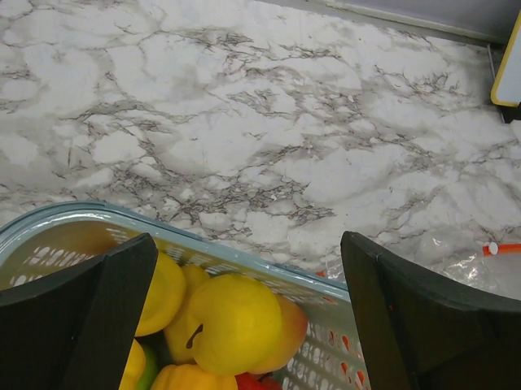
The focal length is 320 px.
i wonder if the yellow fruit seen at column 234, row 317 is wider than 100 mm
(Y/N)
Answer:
N.
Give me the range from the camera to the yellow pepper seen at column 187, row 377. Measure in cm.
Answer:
25.4 cm.
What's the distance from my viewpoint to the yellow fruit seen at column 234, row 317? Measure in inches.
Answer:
About 9.3 in from the camera.
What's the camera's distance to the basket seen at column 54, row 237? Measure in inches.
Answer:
7.9 in or so.
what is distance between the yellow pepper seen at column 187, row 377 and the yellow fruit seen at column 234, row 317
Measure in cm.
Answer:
The distance is about 7.0 cm.
